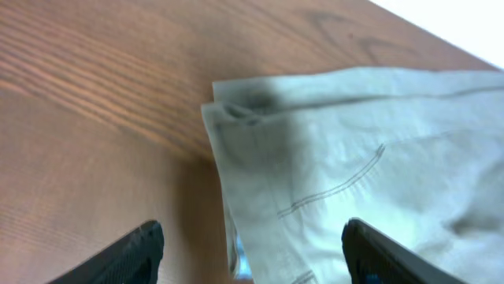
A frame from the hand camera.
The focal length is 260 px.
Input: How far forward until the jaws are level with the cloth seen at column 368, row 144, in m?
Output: 0.20
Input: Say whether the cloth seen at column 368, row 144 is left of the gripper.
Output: No
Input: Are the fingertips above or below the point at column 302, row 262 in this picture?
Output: Above
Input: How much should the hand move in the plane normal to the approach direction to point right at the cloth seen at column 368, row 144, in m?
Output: right: 0.14 / down: 0.07
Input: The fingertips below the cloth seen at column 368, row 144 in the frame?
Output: Yes
